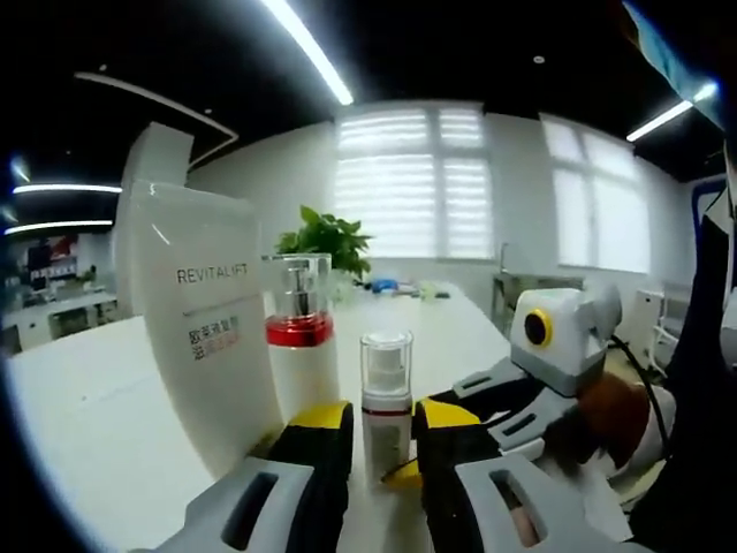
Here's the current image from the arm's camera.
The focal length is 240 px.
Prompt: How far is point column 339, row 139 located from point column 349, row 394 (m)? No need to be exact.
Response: 2.7

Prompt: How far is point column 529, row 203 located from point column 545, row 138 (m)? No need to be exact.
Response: 0.9

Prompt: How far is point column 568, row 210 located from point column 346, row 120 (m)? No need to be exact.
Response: 2.6

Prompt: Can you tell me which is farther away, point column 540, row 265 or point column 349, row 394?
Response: point column 540, row 265

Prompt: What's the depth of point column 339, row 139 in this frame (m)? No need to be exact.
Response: 2.3

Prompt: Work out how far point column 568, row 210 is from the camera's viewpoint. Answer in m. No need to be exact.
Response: 1.9

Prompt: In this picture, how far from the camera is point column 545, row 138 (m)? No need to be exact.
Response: 1.8

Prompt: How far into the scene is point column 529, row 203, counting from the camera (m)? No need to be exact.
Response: 2.0

